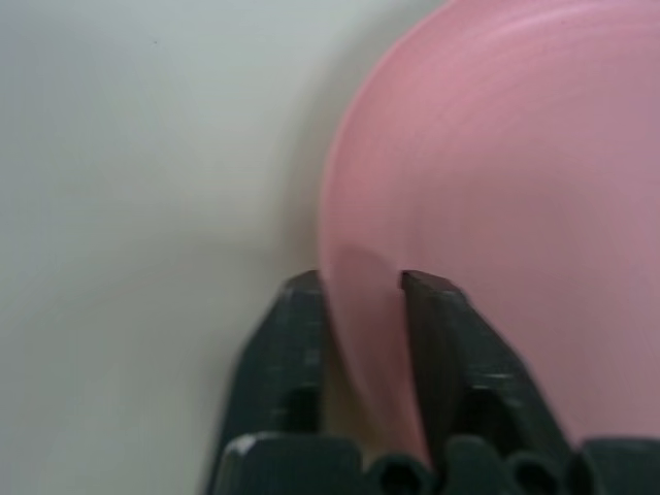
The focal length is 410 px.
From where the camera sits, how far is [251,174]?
12.1 centimetres

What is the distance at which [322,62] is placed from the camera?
13.6 centimetres

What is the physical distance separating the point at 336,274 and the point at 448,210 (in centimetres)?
4.1

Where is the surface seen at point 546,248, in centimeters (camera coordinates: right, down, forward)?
(6.4, 0.0, 12.0)

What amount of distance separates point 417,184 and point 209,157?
61mm

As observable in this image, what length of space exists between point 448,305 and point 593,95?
0.354 ft

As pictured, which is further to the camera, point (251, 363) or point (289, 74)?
point (289, 74)

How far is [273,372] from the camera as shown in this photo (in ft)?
0.21

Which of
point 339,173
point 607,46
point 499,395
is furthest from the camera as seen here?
point 607,46

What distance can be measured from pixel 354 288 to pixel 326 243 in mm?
13

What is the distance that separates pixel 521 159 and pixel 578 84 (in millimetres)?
39

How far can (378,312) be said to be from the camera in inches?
4.06

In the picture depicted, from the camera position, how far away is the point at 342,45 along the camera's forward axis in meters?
0.14

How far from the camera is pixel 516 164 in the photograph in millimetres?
126

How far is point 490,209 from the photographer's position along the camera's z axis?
0.12m

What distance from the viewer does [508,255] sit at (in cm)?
11.8

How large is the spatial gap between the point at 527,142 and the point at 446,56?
38 mm

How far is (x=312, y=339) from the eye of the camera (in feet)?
0.23

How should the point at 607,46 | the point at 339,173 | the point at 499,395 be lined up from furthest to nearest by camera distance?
the point at 607,46, the point at 339,173, the point at 499,395

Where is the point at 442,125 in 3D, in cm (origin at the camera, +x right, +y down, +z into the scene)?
(3.5, -3.8, 12.5)

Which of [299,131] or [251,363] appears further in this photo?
[299,131]

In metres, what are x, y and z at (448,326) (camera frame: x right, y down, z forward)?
(0.022, 0.015, 0.077)

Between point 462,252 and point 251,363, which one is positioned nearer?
point 251,363
